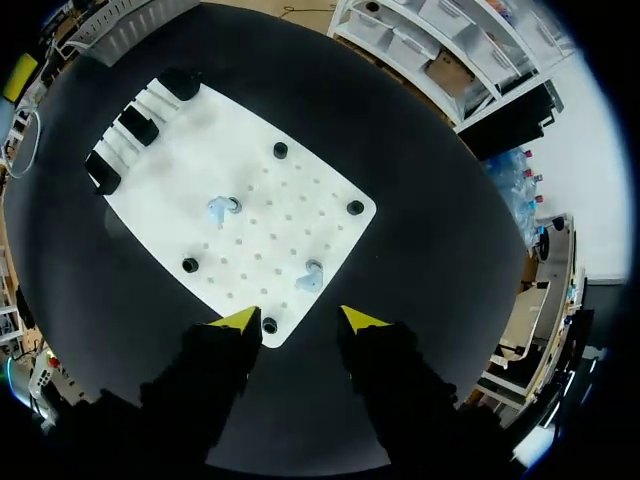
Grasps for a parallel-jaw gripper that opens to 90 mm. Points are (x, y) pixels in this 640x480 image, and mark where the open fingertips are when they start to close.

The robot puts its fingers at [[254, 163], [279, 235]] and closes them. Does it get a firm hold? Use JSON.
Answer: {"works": false, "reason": "misses"}

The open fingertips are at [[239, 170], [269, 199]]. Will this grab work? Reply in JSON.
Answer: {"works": false, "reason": "misses"}

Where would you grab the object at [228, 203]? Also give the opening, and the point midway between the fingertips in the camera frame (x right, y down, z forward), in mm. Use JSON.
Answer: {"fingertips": [[213, 194], [242, 225]], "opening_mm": 35, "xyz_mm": [-61, -18, 155]}

